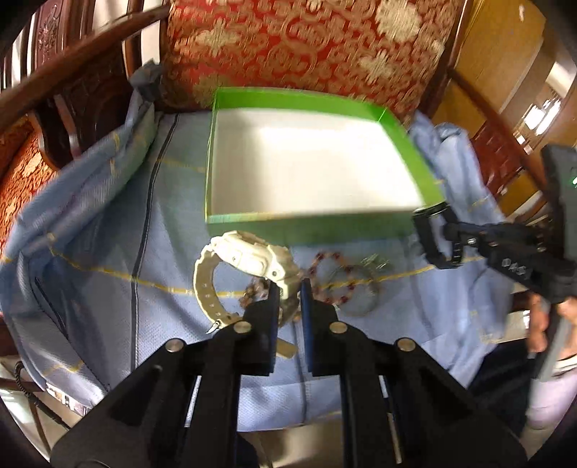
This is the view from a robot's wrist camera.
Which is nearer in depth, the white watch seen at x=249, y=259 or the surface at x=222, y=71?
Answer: The white watch seen at x=249, y=259 is nearer the lens.
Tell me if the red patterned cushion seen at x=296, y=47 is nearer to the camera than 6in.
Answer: No
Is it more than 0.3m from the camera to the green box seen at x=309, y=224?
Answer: No
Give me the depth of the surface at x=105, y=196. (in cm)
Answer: Estimated at 15.9cm.
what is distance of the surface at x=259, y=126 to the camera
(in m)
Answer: Approximately 0.314m.
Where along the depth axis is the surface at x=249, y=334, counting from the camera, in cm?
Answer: That's 7.5cm.
